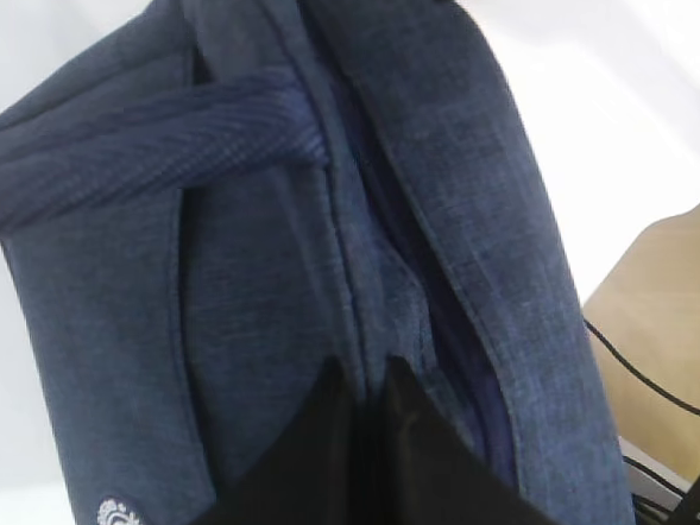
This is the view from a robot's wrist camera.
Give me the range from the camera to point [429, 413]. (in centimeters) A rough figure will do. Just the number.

9

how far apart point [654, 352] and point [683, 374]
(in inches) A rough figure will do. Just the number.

4

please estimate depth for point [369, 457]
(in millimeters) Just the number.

95

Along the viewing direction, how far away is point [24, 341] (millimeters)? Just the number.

346

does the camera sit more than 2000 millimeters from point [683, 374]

No.

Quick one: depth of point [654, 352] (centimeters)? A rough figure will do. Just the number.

129

